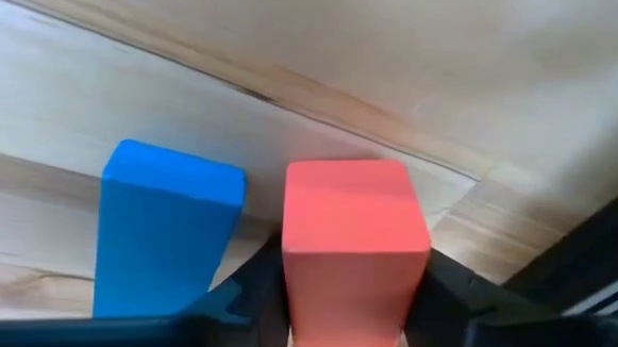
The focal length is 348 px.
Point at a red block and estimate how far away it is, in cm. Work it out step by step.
Pixel: (354, 250)
Opposite edges: (283, 269), (425, 265)
Size in pixels = √((425 - 283)² + (269 - 265)²) = 142 px
Physical size ≈ 3.1 cm
Depth = focal length × physical size / size in pixels = 348 × 3.1 / 142 = 7.6 cm
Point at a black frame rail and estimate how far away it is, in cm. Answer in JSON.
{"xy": [594, 282], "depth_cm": 11.8}
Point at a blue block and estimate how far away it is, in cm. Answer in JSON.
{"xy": [163, 229], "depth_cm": 8.1}
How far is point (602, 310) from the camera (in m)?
0.123
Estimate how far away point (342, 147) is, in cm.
8.8
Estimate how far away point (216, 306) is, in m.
0.063
